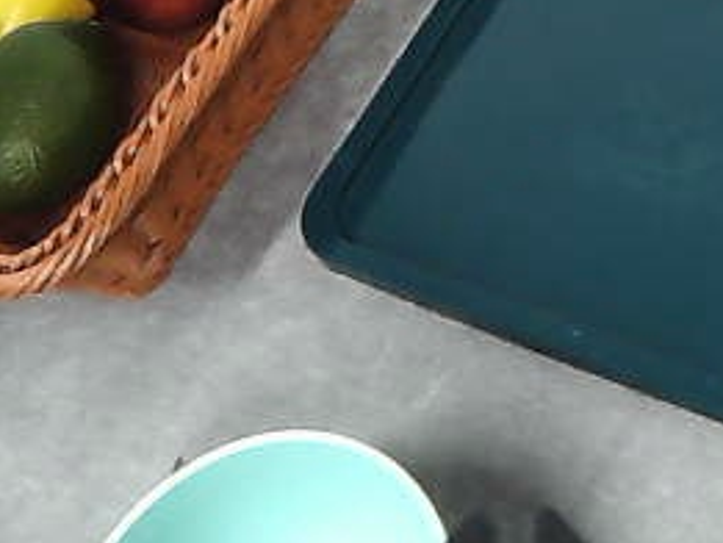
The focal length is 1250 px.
### does the oblong woven brown wicker basket near (x=247, y=6) sit closer to the lens than the point at (x=566, y=367) does
Return JSON.
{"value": false}

### How far off is the point at (x=56, y=369) from whoever took this picture, in meters? Return JSON.
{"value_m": 0.493}

### What depth would a depth sensor at the camera report for the dull dark olive-green oval avocado near (x=37, y=112), in meters? Return JSON.
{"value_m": 0.488}

